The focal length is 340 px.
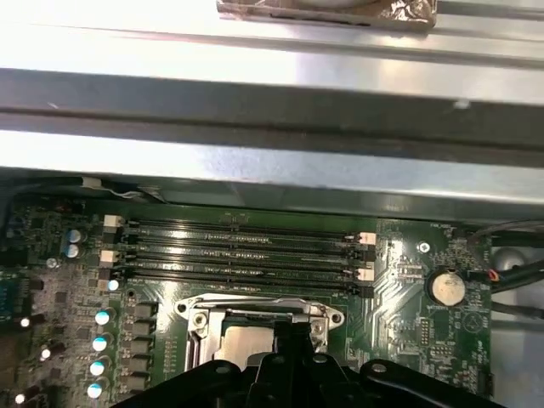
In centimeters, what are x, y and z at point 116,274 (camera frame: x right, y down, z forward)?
(-8.9, 3.9, 19.5)

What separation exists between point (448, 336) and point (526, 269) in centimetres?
7.0

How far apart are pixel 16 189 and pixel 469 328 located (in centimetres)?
28.7

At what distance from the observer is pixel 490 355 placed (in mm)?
204

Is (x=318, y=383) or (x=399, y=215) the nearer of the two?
(x=318, y=383)

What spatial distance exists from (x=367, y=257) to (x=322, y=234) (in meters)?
0.030

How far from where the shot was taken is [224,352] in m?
0.195

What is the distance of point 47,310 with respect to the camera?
203 mm

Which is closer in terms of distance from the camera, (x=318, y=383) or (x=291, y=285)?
(x=318, y=383)

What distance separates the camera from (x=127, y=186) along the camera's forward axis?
18.4 centimetres

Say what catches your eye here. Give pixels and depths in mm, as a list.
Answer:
- cpu (245, 345): 195 mm

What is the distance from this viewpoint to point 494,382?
21.4cm

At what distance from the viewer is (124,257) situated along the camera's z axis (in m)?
0.197

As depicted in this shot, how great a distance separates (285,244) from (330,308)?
47 mm

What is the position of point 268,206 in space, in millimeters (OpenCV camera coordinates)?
(-1, 0, 196)

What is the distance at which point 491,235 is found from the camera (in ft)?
0.676

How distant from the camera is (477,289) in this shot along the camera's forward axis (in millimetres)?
207
